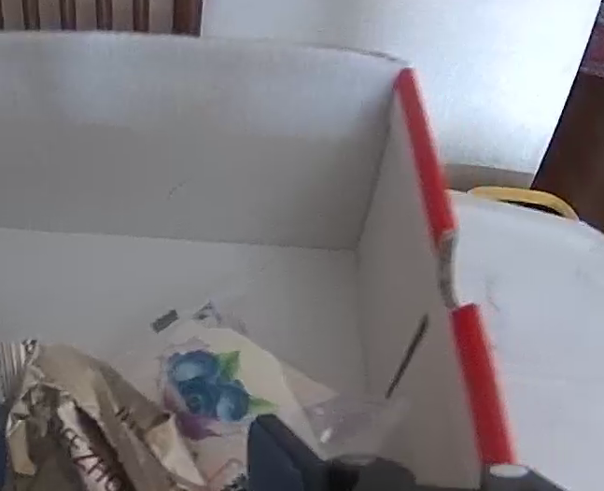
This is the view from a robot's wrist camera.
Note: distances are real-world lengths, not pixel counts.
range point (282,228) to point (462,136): 91 centimetres
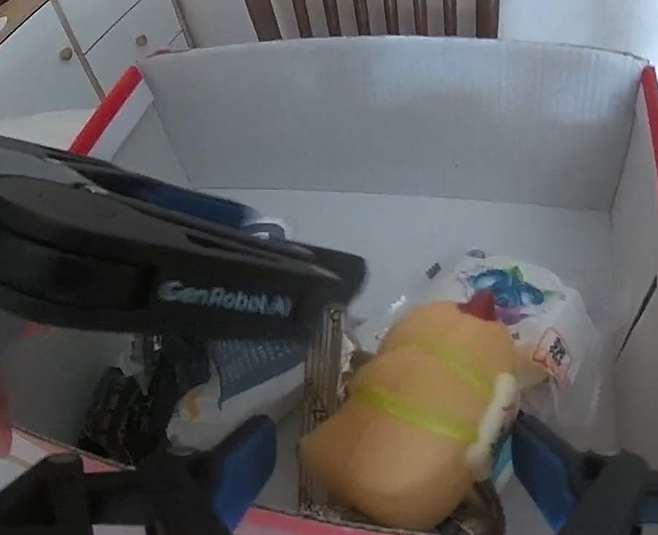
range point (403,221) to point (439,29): 74 centimetres
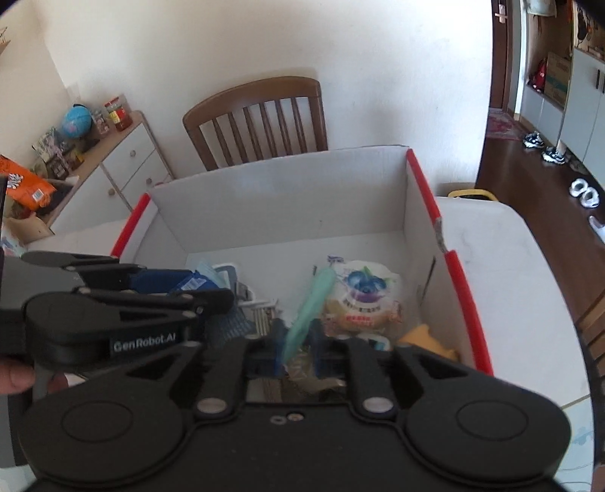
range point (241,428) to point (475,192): 122 centimetres
